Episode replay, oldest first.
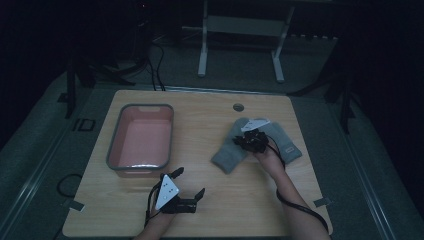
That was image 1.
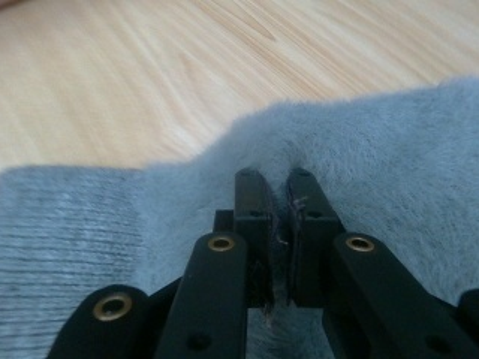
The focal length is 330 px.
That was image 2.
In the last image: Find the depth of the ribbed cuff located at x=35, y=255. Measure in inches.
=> 4.9
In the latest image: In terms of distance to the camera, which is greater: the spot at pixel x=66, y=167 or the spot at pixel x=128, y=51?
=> spot at pixel x=128, y=51
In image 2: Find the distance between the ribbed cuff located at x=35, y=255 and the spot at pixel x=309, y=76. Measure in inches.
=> 6.8
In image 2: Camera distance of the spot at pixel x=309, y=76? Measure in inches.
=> 8.0
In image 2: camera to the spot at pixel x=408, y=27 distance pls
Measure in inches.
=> 9.2
